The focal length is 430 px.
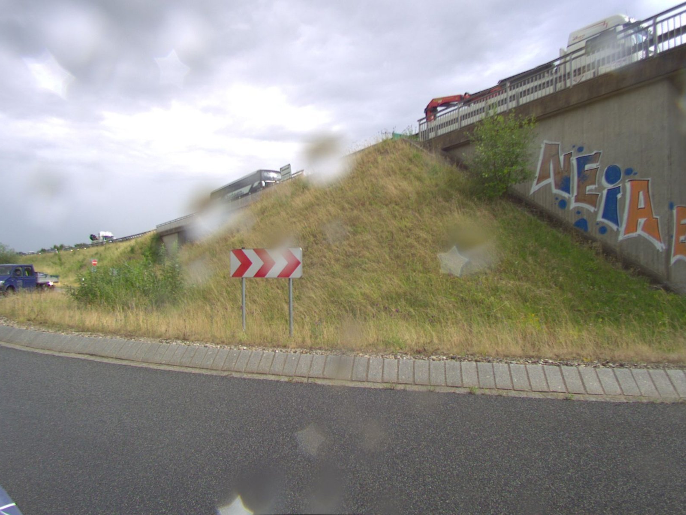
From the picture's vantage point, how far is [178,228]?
50980mm

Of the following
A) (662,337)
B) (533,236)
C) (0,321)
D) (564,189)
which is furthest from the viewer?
(564,189)

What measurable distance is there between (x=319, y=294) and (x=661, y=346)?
622 centimetres

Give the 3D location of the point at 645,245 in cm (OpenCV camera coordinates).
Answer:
(785, -31, 1180)

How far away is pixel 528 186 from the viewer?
14.6 m

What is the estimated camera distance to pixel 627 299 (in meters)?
9.28

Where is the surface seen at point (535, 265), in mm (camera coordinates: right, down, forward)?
(4403, 167, 10217)

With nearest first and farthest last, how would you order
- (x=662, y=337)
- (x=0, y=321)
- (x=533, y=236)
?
1. (x=662, y=337)
2. (x=0, y=321)
3. (x=533, y=236)

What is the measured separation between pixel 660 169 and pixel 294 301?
9.85 meters

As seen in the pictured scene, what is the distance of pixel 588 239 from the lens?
12286mm

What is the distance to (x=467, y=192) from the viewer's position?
1335 centimetres

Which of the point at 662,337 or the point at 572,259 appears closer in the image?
the point at 662,337

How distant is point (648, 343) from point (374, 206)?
325 inches

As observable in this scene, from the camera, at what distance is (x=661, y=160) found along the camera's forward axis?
11499 mm

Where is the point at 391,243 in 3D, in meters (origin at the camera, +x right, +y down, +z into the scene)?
(1.28, -0.37, 11.54)

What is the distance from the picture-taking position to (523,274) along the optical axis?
989cm

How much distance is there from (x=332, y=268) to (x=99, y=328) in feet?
17.9

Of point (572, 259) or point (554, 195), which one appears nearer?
point (572, 259)

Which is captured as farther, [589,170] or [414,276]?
[589,170]

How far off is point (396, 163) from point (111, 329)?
34.8ft

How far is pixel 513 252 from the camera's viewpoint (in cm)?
1078

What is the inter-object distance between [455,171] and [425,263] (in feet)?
17.2

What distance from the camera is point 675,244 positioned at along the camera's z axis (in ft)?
37.3
